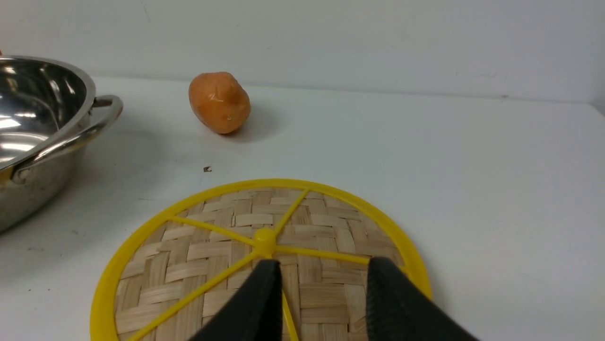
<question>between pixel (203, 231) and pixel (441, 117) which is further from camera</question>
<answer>Pixel (441, 117).</answer>
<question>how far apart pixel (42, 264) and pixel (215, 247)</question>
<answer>0.140 m.</answer>
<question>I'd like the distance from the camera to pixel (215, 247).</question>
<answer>0.298 m.</answer>
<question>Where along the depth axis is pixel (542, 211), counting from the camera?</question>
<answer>0.383 m.</answer>
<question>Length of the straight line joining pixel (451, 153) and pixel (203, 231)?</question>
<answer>0.279 m.</answer>
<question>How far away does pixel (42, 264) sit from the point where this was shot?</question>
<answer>0.325 m.</answer>
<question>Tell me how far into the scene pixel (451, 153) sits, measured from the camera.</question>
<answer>0.462 m.</answer>
